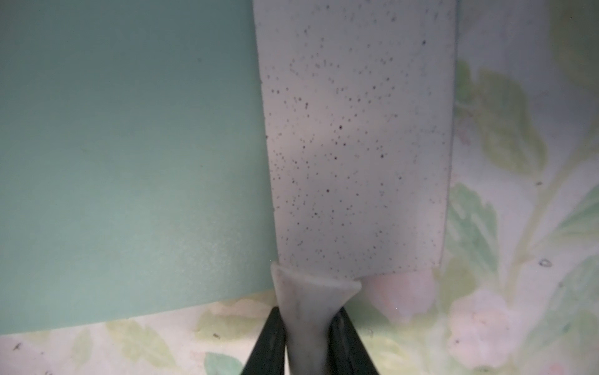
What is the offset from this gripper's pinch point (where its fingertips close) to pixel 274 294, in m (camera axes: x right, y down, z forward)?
(-0.017, -0.006, 0.003)

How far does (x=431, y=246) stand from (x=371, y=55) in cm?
7.5

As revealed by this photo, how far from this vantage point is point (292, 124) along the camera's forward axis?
0.259 ft

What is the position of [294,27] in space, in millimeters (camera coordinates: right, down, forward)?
(-2, -53, 73)

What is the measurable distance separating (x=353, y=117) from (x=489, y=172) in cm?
6.2

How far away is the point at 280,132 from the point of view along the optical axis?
7.9 centimetres

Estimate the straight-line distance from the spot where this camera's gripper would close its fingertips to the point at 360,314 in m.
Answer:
0.03

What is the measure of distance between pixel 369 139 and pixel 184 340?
12.4 cm

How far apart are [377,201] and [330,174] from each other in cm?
2.2

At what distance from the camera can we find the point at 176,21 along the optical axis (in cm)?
7.2

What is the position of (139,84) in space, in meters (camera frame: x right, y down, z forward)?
(-0.058, -0.036, 0.076)

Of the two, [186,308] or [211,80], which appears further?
[186,308]

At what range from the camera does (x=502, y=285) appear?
0.321ft

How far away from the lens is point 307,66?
0.08 meters

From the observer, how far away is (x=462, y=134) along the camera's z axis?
8.3cm

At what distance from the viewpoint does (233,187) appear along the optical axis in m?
0.09

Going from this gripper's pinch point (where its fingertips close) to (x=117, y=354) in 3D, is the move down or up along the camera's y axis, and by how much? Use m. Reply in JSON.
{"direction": "down", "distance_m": 0.026}

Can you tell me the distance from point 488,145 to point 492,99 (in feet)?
0.05

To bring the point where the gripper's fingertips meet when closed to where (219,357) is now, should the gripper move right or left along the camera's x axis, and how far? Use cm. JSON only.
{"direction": "left", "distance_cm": 4.6}

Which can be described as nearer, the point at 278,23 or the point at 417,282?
the point at 278,23

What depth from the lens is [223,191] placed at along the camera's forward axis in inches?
3.37

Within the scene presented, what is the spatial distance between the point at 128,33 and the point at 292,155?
6.8 centimetres

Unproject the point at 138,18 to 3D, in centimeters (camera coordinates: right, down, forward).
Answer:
(-5.5, -5.5, 7.1)

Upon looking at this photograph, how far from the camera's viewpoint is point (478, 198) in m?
0.09
